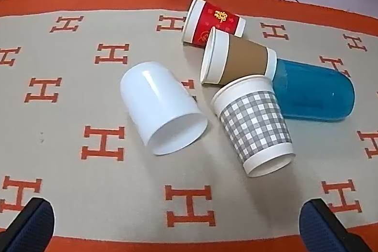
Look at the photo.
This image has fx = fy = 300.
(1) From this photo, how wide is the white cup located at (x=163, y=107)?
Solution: ~62 millimetres
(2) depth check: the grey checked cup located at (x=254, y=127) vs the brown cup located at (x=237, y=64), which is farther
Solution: the brown cup
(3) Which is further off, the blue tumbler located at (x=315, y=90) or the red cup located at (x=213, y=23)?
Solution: the red cup
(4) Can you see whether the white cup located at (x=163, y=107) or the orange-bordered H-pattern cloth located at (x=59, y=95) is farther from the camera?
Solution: the orange-bordered H-pattern cloth
